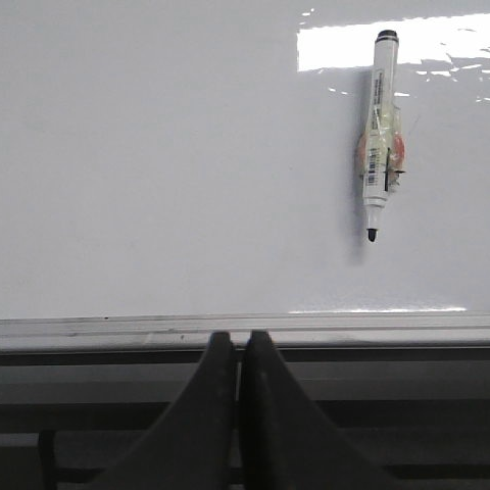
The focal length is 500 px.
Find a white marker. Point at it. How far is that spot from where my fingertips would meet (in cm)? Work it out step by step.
Where the fingertips would meet: at (237, 367), depth ≈ 11.6 cm
White marker: at (380, 127), depth ≈ 31.4 cm
Ahead = object depth − fingertip depth = 31.4 − 11.6 = 19.8 cm
Right of the fingertips ≈ 8.8 cm
Down from the fingertips ≈ -9.4 cm
Distance = √(ahead² + right² + down²) = √(19.8² + 8.8² + (-9.4)²) = 23.6 cm
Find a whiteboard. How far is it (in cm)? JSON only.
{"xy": [129, 158], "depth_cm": 33.7}
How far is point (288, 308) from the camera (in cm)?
31.6
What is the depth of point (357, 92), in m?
0.344
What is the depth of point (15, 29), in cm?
35.7
